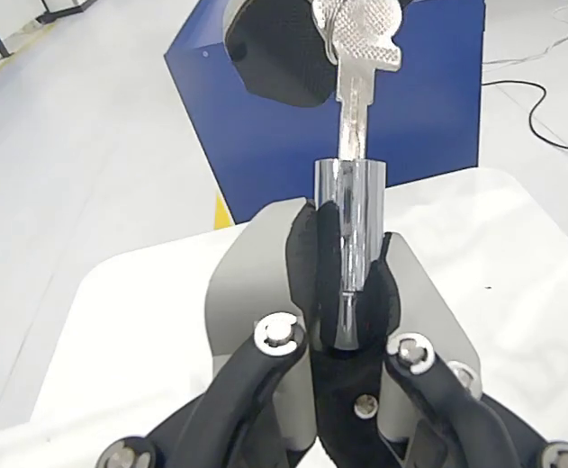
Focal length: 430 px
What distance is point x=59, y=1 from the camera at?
552 cm
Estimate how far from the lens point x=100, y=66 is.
367 cm
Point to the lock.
x=350, y=209
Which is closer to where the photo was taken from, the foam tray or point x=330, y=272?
not in the image
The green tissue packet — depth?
green tissue packet not visible
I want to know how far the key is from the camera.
13 cm
